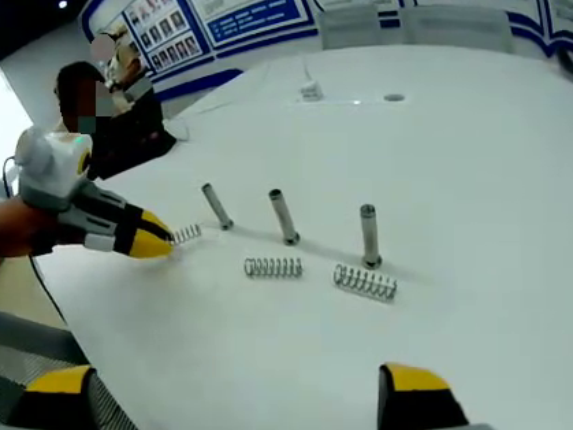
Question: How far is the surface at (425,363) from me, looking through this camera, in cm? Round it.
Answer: 16 cm

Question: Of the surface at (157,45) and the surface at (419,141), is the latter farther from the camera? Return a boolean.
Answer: false

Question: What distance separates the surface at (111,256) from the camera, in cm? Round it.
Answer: 35 cm

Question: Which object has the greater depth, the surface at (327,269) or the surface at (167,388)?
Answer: the surface at (327,269)

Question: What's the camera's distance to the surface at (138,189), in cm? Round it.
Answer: 50 cm

